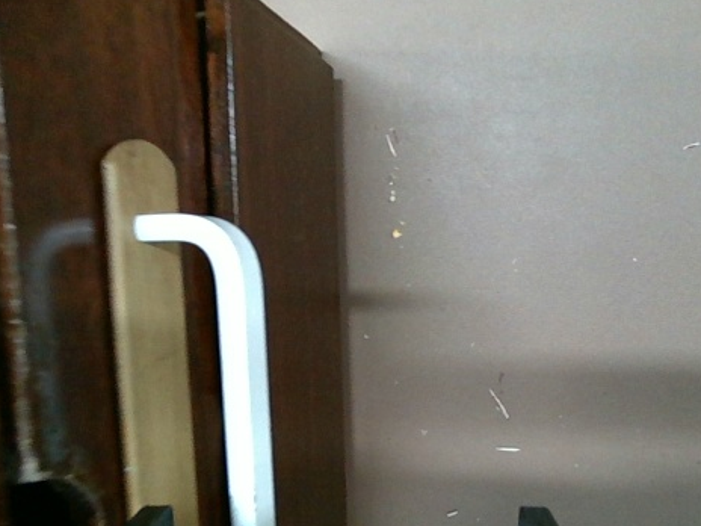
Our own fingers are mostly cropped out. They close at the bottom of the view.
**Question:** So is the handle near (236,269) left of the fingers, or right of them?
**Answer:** Left.

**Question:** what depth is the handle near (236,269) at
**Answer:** 5.9 inches.

